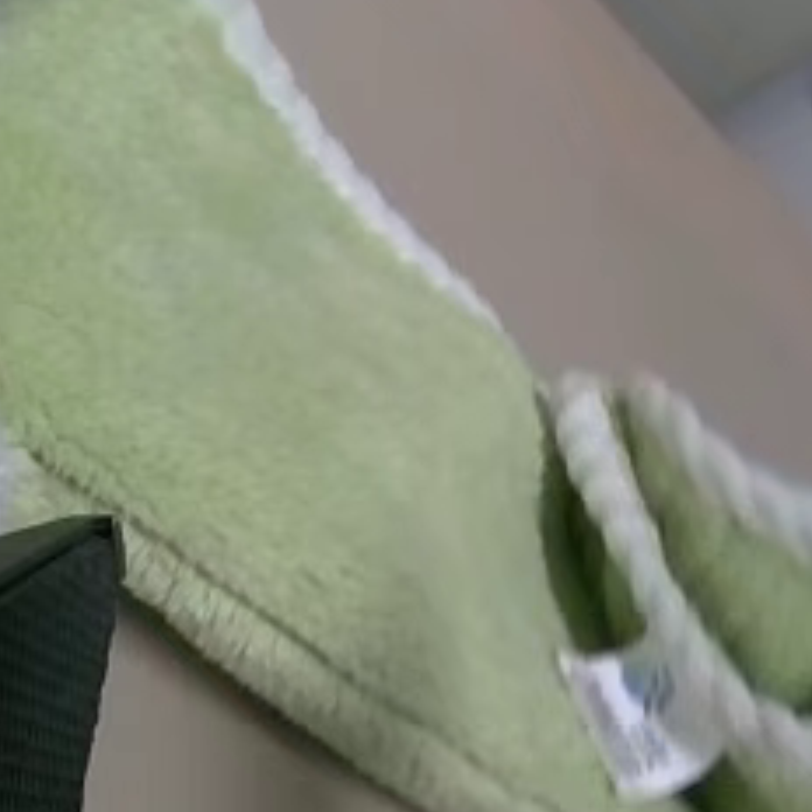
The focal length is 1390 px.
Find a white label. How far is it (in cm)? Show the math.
Position in the image: (649, 743)
Edge pixels: (614, 651), (677, 787)
Apparent size = √((677 - 614)² + (787 - 651)²) = 150 px
True size ≈ 2.6 cm
Distance = focal length · true size / apparent size = 1390 · 2.6 / 150 = 24.1 cm
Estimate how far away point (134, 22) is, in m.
0.227
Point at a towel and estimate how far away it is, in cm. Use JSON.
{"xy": [113, 285], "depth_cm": 18.7}
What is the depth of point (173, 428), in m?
0.180
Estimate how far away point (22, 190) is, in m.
0.181
